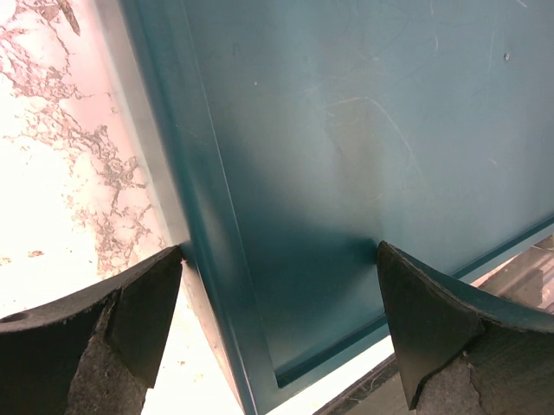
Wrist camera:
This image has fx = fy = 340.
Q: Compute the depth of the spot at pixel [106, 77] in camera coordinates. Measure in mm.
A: The camera is 221 millimetres from the spot at pixel [106, 77].
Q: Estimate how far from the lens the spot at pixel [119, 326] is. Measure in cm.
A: 9.1 centimetres, roughly.
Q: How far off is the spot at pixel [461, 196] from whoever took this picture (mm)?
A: Somewhere near 167 millimetres.
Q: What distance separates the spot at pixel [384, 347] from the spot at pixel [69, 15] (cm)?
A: It comes to 45.0 centimetres.
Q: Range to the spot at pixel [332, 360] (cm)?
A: Around 14.8 centimetres.
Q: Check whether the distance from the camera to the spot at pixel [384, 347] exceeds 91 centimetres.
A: No
